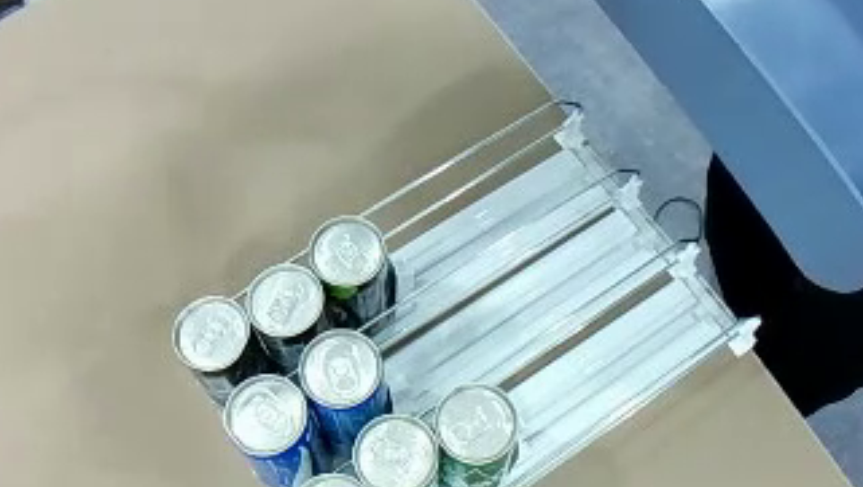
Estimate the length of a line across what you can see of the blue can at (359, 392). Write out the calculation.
True size ≈ 4.6 cm
Edges: (313, 404), (386, 386)
Size in the image = √((386 − 313)² + (404 − 386)²) = 75 px
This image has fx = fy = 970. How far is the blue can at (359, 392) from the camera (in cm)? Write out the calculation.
Distance from the camera = focal length × true size / size in the image = 970 × 4.6 / 75 = 59.5 cm
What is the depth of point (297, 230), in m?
0.780
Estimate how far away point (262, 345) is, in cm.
64.4
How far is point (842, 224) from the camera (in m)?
0.467
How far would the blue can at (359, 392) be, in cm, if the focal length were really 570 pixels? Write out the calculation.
Distance from the camera = focal length × true size / size in the image = 570 × 4.6 / 75 = 35.0 cm
